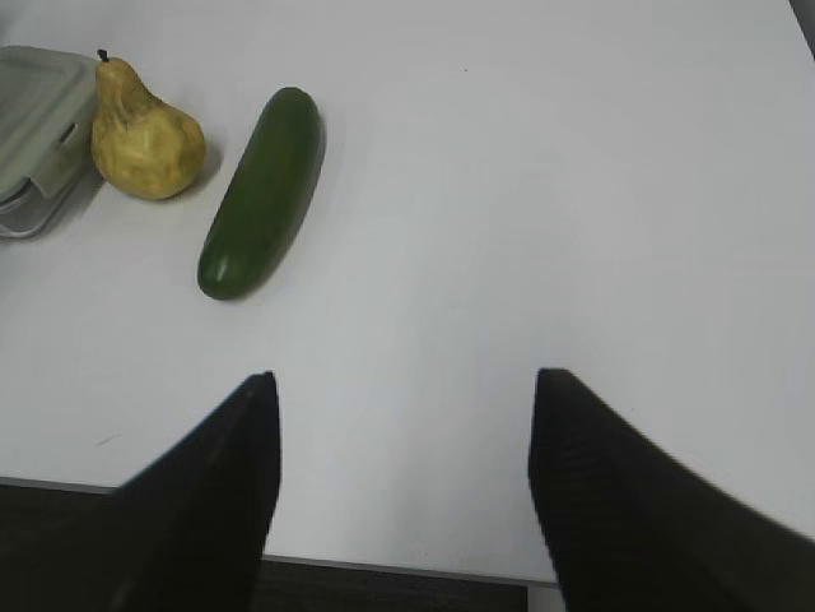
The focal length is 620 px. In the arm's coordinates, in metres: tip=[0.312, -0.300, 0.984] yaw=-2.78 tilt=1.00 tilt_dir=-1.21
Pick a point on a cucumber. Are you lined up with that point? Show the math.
Cucumber: pixel (264, 191)
Where the gripper would land if it went straight down: (397, 587)
Offset right in the picture ≈ -0.086 m
Offset up in the picture ≈ 0.233 m
Picture right, in the arm's axes = (cos(yaw), sin(yaw)) = (cos(-2.78), sin(-2.78)) = (-0.935, -0.354)
Picture up, in the arm's axes = (-sin(yaw), cos(yaw)) = (0.354, -0.935)
Move = offset right × picture right + offset up × picture up = -0.086 × (-0.935, -0.354) + 0.233 × (0.354, -0.935) = (0.163, -0.187) m
Target = tip + move = (0.312, -0.300) + (0.163, -0.187) = (0.475, -0.487) m
Distance to move = √(0.163² + (-0.187)²) = 0.248 m
Lined up (within 0.02 m)? 0.248 ≥ 0.02, so no
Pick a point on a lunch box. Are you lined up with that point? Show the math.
Lunch box: pixel (38, 115)
Where the gripper would land if it went straight down: (397, 587)
Offset right in the picture ≈ -0.232 m
Offset up in the picture ≈ 0.276 m
Picture right, in the arm's axes = (cos(yaw), sin(yaw)) = (cos(-2.78), sin(-2.78)) = (-0.935, -0.354)
Picture up, in the arm's axes = (-sin(yaw), cos(yaw)) = (0.354, -0.935)
Move = offset right × picture right + offset up × picture up = -0.232 × (-0.935, -0.354) + 0.276 × (0.354, -0.935) = (0.315, -0.176) m
Target = tip + move = (0.312, -0.300) + (0.315, -0.176) = (0.627, -0.476) m
Distance to move = √(0.315² + (-0.176)²) = 0.361 m
Lined up (within 0.02 m)? 0.361 ≥ 0.02, so no
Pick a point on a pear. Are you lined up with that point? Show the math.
Pear: pixel (144, 134)
Where the gripper would land if it went straight down: (397, 587)
Offset right in the picture ≈ -0.164 m
Offset up in the picture ≈ 0.265 m
Picture right, in the arm's axes = (cos(yaw), sin(yaw)) = (cos(-2.78), sin(-2.78)) = (-0.935, -0.354)
Picture up, in the arm's axes = (-sin(yaw), cos(yaw)) = (0.354, -0.935)
Move = offset right × picture right + offset up × picture up = -0.164 × (-0.935, -0.354) + 0.265 × (0.354, -0.935) = (0.247, -0.190) m
Target = tip + move = (0.312, -0.300) + (0.247, -0.190) = (0.559, -0.490) m
Distance to move = √(0.247² + (-0.190)²) = 0.312 m
Lined up (within 0.02 m)? 0.312 ≥ 0.02, so no
